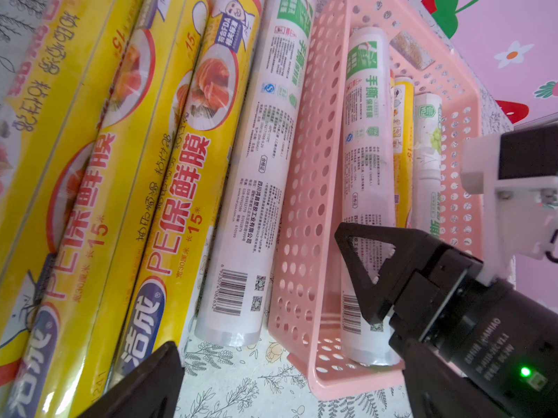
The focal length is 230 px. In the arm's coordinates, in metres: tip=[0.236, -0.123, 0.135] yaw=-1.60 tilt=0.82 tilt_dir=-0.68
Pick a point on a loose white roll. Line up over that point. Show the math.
Loose white roll: at (259, 163)
Spot straight below the gripper: (234, 309)
Error right in the image ~ 0.014 m
Error up in the image ~ 0.099 m
Image right, in the arm's axes = (cos(yaw), sin(yaw)) = (cos(-1.60), sin(-1.60)) = (-0.029, -1.000)
Image up, in the arm's axes = (-sin(yaw), cos(yaw)) = (1.000, -0.029)
Move = error right * image right + error up * image up = 0.014 * (-0.029, -1.000) + 0.099 * (1.000, -0.029) = (0.099, -0.017) m
Goal = tip + move = (0.236, -0.123) + (0.099, -0.017) = (0.335, -0.140) m
Distance to move = sqrt(0.099**2 + (-0.017)**2) = 0.100 m
Lined up before moving (within 0.02 m)? 0.100 >= 0.02, so no
